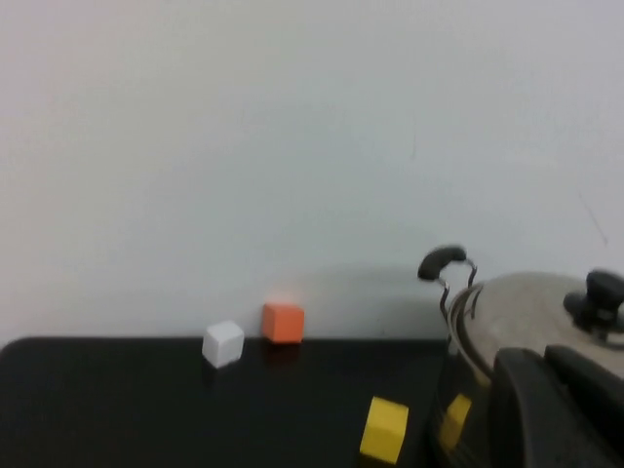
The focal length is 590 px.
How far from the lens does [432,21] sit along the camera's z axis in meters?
0.571

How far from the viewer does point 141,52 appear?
21.09 inches

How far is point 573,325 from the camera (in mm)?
505

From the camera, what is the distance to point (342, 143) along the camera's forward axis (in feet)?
2.009

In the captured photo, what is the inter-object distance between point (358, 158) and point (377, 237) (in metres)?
0.101

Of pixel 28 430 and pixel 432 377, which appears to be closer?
pixel 28 430

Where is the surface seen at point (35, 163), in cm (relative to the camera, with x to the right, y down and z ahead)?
(-25.8, -7.5, 56.2)

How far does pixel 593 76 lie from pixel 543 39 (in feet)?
0.250

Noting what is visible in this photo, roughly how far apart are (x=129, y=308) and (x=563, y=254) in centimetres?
52.2

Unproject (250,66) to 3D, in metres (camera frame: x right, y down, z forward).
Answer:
(-0.055, -0.166, 0.560)

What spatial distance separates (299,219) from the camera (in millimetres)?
645

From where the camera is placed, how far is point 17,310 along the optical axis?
24.67 inches

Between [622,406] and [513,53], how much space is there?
577mm

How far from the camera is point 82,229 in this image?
601mm

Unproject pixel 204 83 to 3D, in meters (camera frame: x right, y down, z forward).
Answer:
(-0.098, -0.150, 0.559)

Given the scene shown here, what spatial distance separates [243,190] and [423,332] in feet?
1.008

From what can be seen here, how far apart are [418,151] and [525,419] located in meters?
0.568

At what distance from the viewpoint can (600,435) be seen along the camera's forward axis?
0.268ft

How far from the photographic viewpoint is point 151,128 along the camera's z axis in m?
0.568
